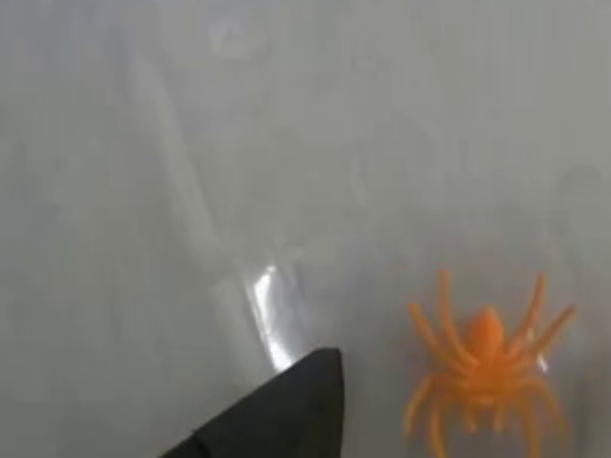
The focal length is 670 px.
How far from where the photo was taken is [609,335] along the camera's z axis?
4.14 inches

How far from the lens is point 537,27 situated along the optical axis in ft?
0.383

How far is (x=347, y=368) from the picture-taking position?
110 millimetres

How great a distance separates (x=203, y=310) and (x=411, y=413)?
0.125ft

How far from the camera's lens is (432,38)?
0.119 metres

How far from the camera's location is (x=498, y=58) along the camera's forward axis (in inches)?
4.58

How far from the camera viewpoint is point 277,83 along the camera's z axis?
120mm

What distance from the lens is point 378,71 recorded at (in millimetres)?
119

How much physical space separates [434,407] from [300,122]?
2.10 inches

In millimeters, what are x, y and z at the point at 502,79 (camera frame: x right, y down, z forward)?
(35, -27, 116)

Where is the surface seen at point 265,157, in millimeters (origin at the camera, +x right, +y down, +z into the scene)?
(-6, -12, 118)

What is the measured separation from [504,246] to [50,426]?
7.9 centimetres

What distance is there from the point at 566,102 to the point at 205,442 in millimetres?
83

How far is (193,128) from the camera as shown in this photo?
0.121 meters

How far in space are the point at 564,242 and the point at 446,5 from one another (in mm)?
47

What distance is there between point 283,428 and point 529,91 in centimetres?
7.3

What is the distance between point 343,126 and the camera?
11.7 cm

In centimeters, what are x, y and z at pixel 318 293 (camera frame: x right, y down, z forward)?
(0.3, 1.1, 11.3)
